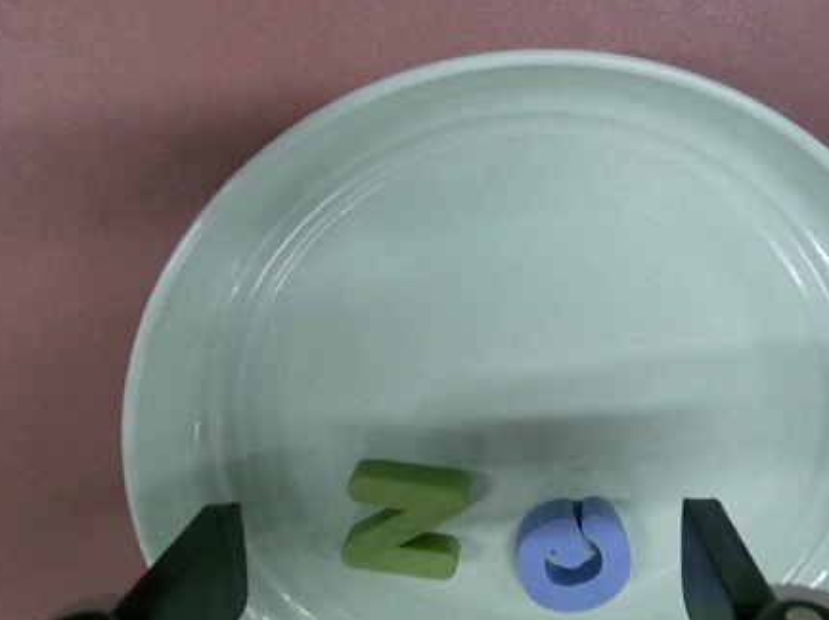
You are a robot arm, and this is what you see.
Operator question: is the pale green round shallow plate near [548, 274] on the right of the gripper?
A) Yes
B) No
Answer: A
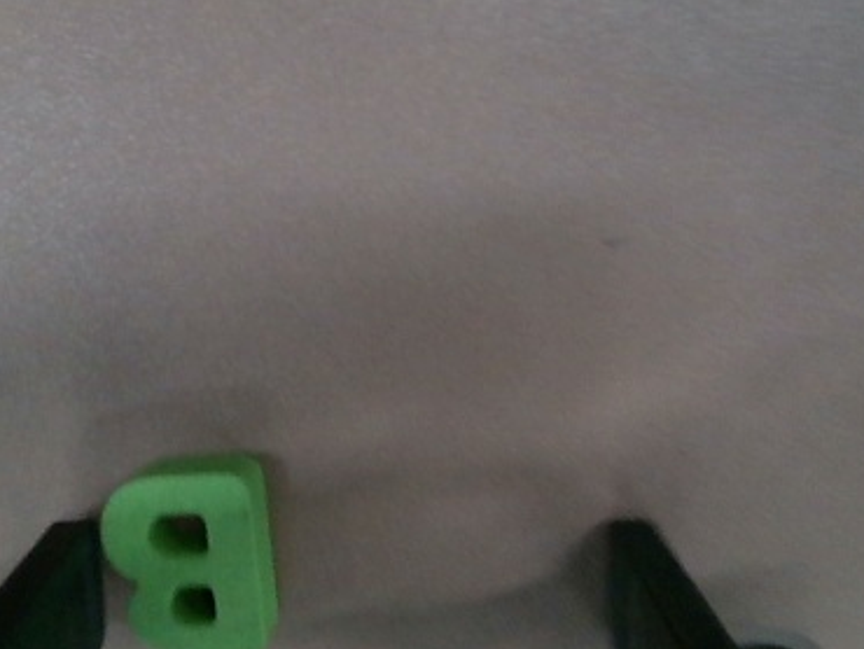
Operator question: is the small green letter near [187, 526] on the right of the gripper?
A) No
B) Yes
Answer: A
